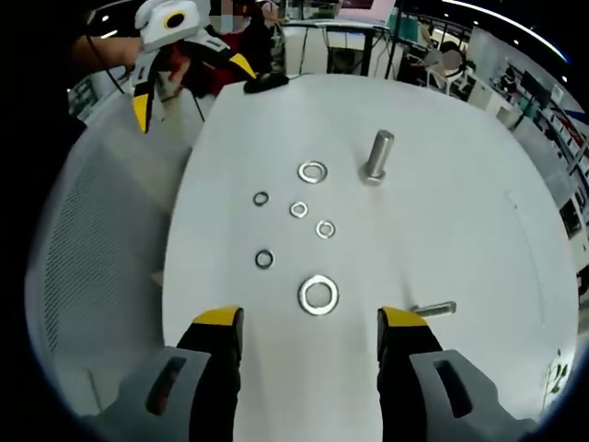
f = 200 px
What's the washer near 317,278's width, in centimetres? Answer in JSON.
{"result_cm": 3.5}
